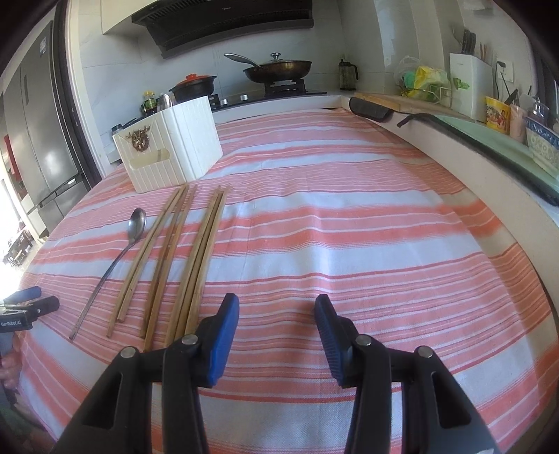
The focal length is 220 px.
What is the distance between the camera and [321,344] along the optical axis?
0.108m

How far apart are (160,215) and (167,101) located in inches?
10.38

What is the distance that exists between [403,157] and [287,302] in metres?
0.296

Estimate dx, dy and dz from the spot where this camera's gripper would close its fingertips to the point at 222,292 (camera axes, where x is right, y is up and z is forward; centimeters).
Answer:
(-3.9, 0.0, 1.9)

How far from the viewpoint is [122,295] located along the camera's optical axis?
155 millimetres

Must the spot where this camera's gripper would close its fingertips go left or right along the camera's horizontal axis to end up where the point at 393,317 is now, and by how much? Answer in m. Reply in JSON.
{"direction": "right", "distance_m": 0.071}

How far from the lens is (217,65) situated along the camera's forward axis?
0.930 metres

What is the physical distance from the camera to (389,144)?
1.065 feet

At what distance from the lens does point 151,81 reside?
92.4cm

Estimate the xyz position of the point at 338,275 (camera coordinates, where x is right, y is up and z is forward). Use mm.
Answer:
(43, -24, 143)

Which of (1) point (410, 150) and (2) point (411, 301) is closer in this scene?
(2) point (411, 301)

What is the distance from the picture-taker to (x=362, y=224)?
177 mm

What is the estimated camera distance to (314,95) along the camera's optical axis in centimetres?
66.8

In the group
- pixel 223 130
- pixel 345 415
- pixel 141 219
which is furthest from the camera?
pixel 223 130

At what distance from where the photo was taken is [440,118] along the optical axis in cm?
22.9

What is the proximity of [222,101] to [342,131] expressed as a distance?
61.6 cm

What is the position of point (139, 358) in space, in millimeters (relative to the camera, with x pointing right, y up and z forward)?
(-52, -44, 61)

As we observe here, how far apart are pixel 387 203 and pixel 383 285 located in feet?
0.333

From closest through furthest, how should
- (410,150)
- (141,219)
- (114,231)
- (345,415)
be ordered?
(345,415), (141,219), (114,231), (410,150)

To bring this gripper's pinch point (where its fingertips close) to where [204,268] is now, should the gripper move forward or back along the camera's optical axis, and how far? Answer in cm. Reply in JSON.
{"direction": "forward", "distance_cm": 3.8}

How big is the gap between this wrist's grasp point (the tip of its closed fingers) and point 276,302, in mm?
6

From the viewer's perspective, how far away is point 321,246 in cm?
16.5

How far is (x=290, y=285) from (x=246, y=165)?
0.759 ft

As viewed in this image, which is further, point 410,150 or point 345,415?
point 410,150

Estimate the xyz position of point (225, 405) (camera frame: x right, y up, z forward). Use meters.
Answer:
(-0.027, -0.086, 0.086)

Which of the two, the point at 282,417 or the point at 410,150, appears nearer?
the point at 282,417

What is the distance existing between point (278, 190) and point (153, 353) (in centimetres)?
20.7
